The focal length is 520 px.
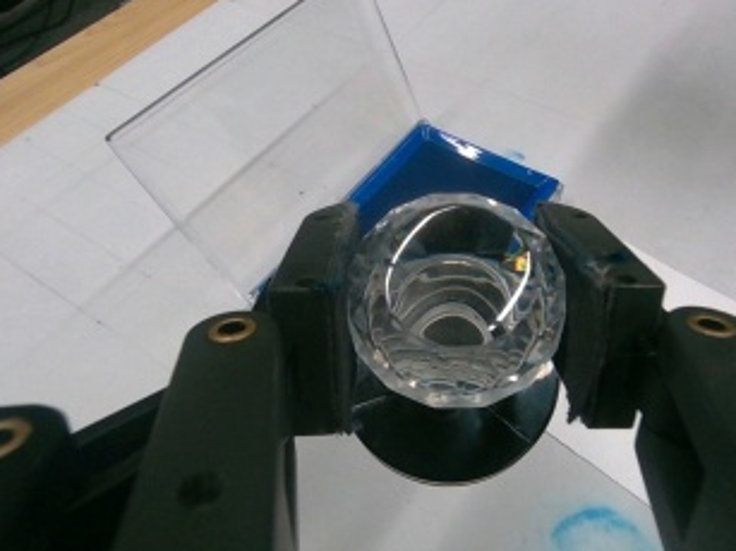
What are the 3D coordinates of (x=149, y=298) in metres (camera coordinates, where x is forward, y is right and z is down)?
(0.259, -0.103, 0.011)

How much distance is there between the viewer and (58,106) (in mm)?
385

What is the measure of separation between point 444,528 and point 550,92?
0.839 feet

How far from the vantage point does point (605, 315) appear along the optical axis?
78mm

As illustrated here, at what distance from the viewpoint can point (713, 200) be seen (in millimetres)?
252

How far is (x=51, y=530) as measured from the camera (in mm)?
60

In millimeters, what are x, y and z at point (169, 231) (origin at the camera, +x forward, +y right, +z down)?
(282, -102, -23)

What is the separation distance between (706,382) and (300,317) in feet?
0.188

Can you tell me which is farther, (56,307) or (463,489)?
(56,307)

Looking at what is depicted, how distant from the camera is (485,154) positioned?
26.6cm

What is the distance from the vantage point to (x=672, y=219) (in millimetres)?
249

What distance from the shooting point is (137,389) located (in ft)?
0.763

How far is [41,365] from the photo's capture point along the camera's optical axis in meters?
0.245

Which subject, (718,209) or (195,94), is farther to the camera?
(718,209)

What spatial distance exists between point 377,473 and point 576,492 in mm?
75

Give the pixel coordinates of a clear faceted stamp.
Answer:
[456,300]

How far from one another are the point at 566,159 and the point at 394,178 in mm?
99

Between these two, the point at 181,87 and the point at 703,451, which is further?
the point at 181,87
